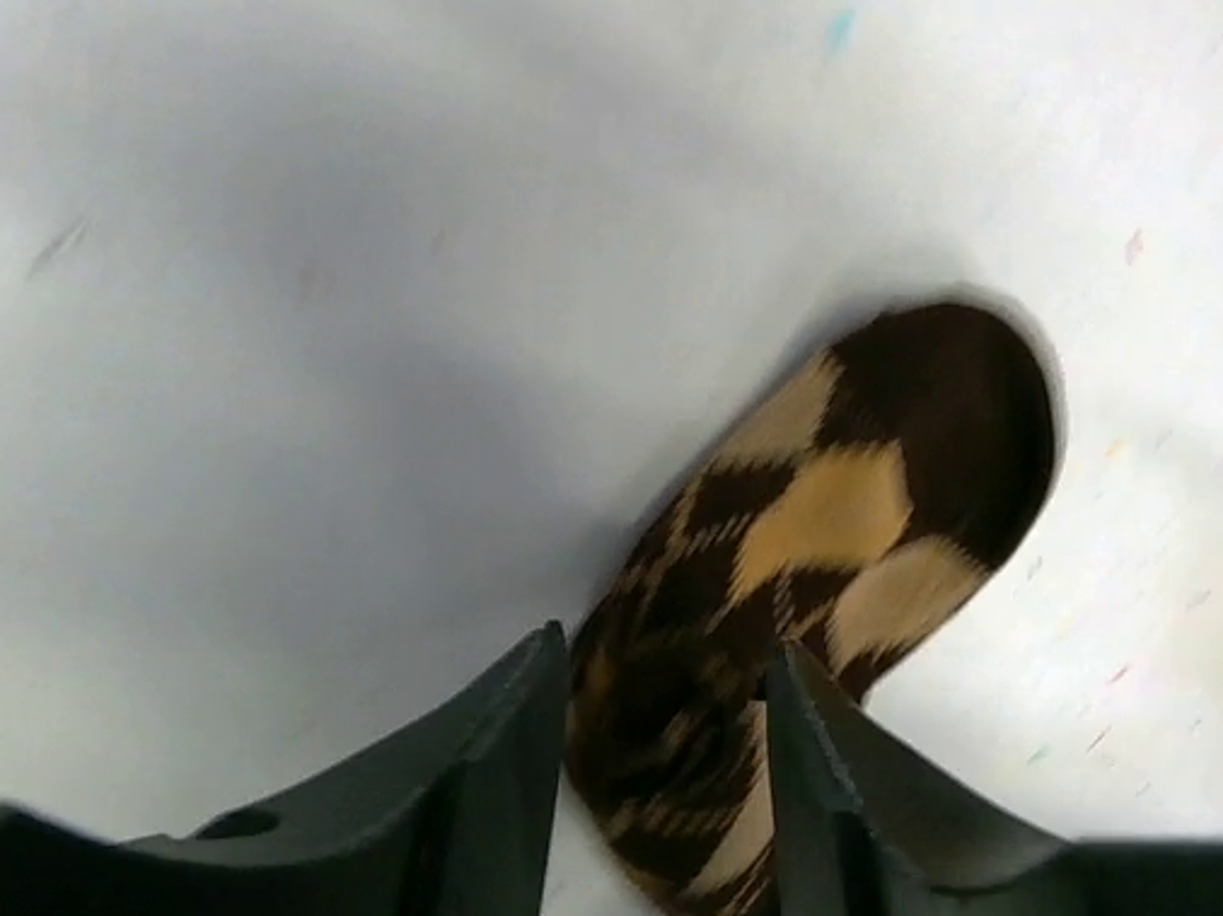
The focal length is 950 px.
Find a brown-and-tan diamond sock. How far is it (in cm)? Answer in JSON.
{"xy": [883, 482], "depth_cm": 18.8}
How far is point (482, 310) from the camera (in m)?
0.155
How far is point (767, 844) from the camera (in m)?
0.188
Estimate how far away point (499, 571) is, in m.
0.177
